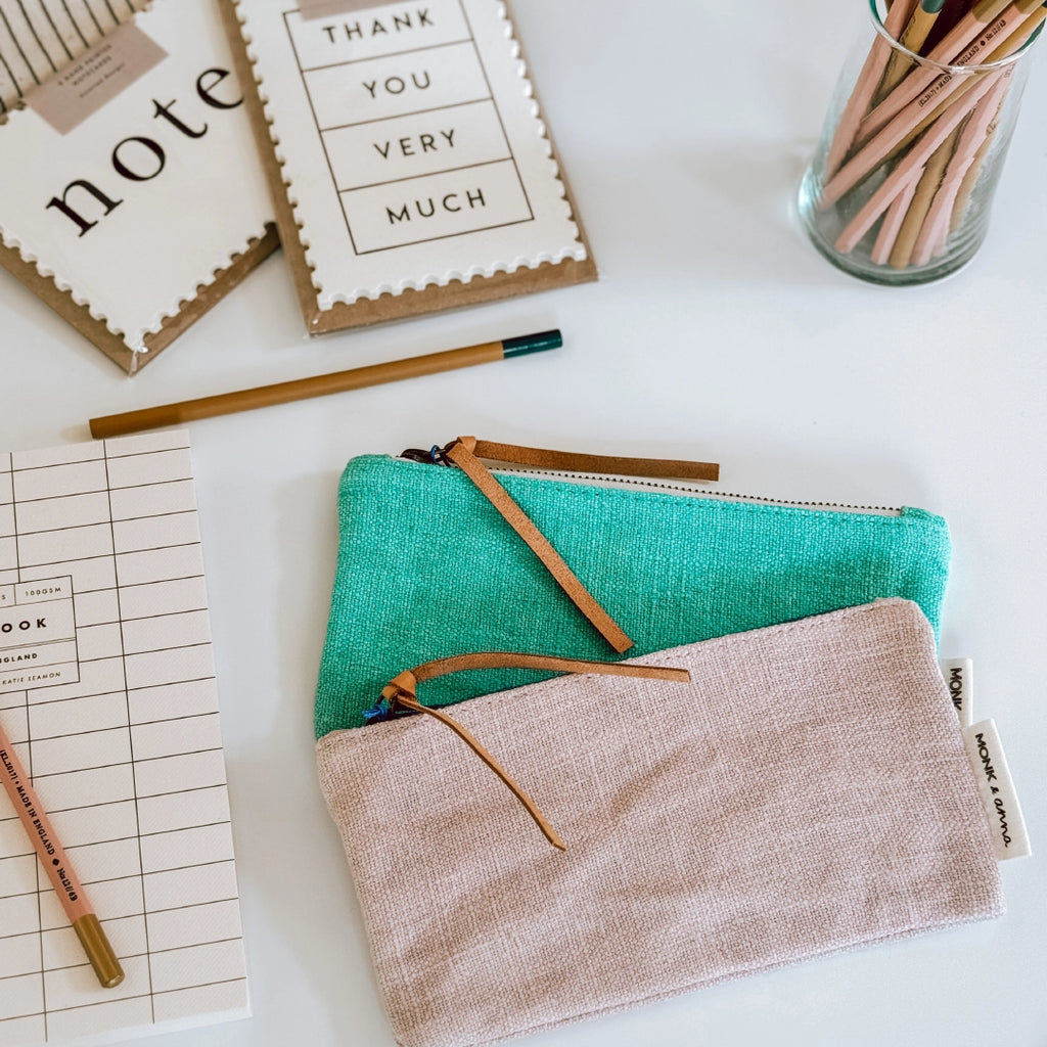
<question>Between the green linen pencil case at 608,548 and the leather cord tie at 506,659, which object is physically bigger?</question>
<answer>The green linen pencil case.</answer>
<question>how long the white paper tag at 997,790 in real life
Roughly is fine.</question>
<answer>Around 5 cm.</answer>
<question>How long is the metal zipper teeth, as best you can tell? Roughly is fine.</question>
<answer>Around 18 cm.</answer>
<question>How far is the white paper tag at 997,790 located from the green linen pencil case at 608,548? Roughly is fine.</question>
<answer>Around 16 cm.</answer>
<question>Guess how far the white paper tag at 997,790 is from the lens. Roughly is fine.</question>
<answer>Around 60 cm.</answer>
